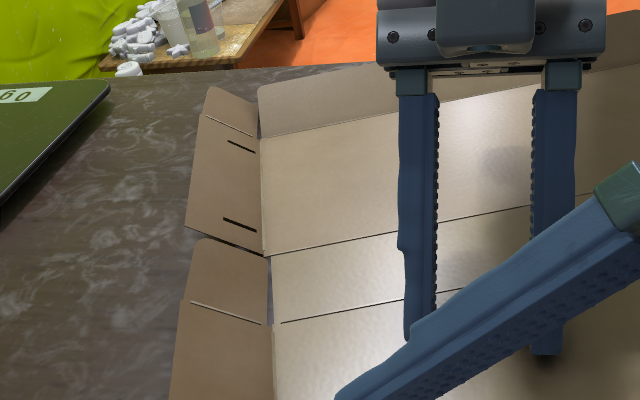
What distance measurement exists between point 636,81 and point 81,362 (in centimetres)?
36.2

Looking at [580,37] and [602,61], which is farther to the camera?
[602,61]

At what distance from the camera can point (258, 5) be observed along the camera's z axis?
1936 millimetres

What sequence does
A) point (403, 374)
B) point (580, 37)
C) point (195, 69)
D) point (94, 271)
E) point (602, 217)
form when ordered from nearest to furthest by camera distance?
point (602, 217), point (403, 374), point (580, 37), point (94, 271), point (195, 69)

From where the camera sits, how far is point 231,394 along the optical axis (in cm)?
22.9

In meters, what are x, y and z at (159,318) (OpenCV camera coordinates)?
(-0.078, 0.057, 0.286)

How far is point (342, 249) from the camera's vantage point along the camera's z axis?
30.0 centimetres

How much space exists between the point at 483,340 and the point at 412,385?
2.6cm

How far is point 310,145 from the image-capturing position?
383mm

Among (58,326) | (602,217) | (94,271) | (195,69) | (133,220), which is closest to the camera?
(602,217)

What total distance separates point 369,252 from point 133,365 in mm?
122

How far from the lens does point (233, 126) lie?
0.393m

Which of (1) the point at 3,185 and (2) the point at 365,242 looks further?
(1) the point at 3,185

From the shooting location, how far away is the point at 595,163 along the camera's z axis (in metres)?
0.319

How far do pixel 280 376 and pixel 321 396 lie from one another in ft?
0.068

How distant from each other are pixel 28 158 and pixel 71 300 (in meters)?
0.140

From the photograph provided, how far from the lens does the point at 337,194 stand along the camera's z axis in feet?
1.105

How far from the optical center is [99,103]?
0.461m

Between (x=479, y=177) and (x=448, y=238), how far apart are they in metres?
0.052

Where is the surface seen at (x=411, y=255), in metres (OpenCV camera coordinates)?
(0.036, 0.022, 0.234)

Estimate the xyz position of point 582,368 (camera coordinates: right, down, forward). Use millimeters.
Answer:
(100, 64, 226)

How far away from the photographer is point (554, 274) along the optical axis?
0.436ft

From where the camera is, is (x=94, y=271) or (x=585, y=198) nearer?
(x=585, y=198)
